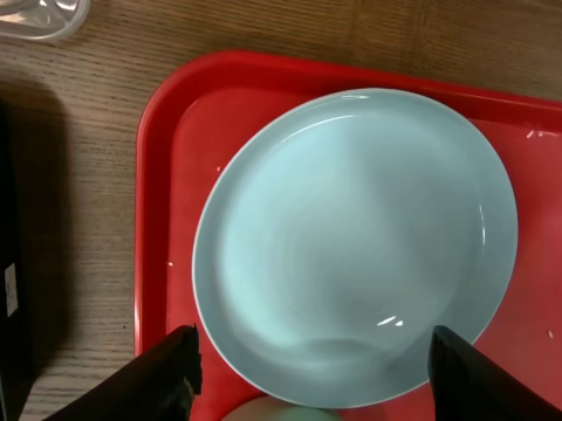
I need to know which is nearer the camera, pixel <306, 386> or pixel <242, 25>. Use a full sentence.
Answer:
In the comparison between pixel <306, 386> and pixel <242, 25>, the closer to the camera is pixel <242, 25>.
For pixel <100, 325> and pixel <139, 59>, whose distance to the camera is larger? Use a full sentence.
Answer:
As for pixel <100, 325> and pixel <139, 59>, the farther away is pixel <100, 325>.
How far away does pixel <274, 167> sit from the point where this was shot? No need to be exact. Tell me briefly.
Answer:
The camera depth at pixel <274, 167> is 198 millimeters.
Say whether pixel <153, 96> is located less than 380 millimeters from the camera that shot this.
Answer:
yes
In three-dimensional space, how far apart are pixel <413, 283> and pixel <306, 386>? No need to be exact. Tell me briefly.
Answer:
Straight-line distance, pixel <413, 283> to pixel <306, 386>: 90 millimeters.
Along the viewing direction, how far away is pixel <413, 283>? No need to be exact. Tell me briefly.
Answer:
The camera's distance to pixel <413, 283> comes out to 230 millimeters.
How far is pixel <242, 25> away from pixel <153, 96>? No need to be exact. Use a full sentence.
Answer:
Pixel <153, 96> lies at a distance from pixel <242, 25> of about 56 millimeters.
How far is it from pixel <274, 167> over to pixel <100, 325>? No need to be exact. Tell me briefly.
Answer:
Pixel <274, 167> and pixel <100, 325> are 130 millimeters apart.
